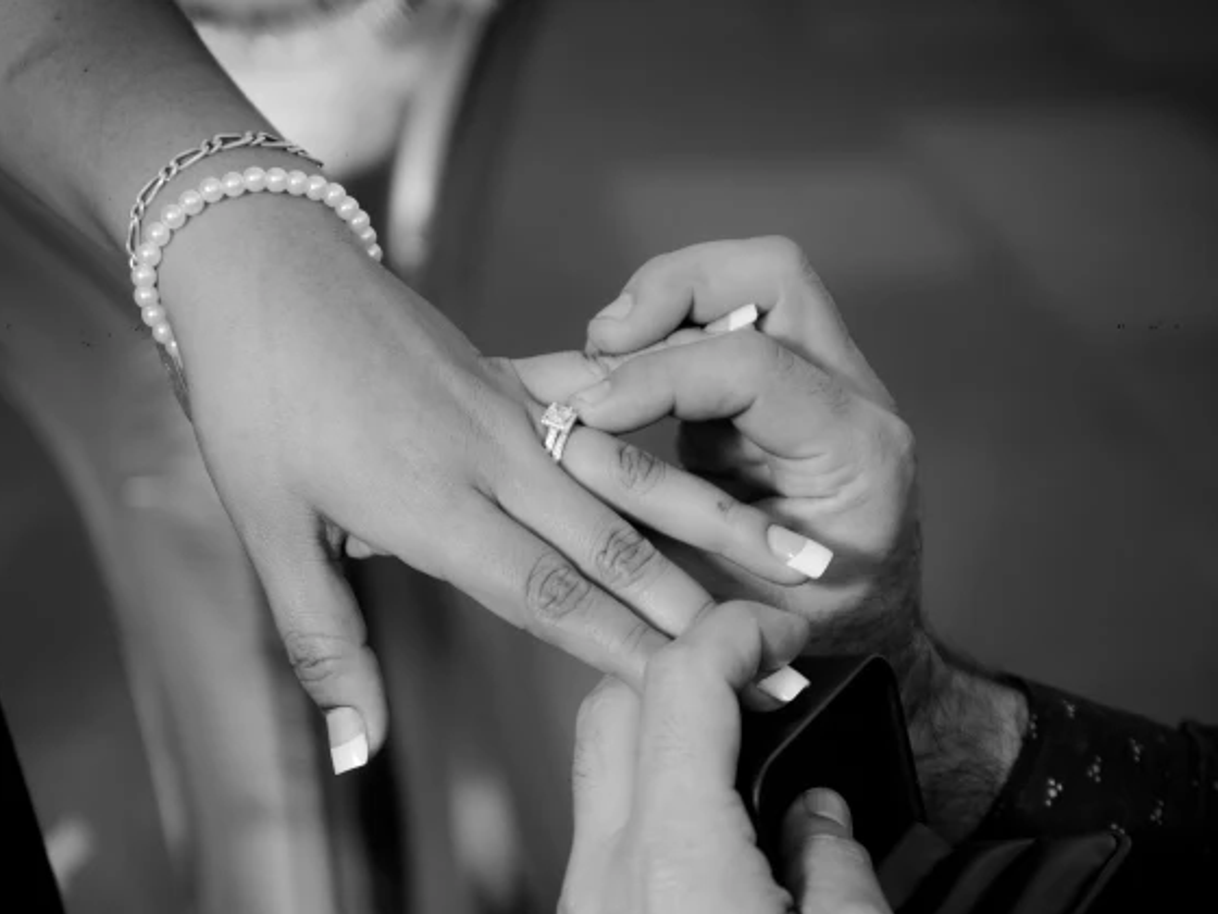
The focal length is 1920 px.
> the pearl bracelet at (x=212, y=196) how wide
(in centimetres) Roughly is fine.
6 cm
> Compute the depth of the pearl bracelet at (x=212, y=196) in camera coordinates. (in centimetres) Roughly is fine.
50 cm
